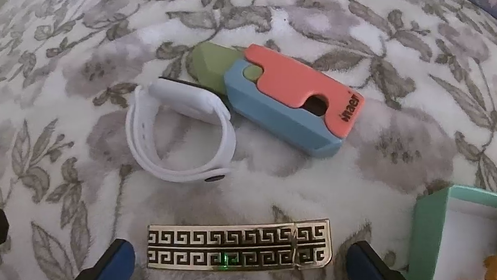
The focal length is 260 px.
The gold Greek-key patterned bar near (238, 244) needs to end up where the teal box near (431, 205) is; how far left/right, up/down and forward/back should it go by the camera's axes? Give it in inches. Use signs: + is right and down and forward.
Answer:
[+3.5, -0.6, -0.7]
Is the 0.4 inches opening of the gripper wide enough for the gold Greek-key patterned bar near (238, 244)? Return a boolean.
Answer:
False
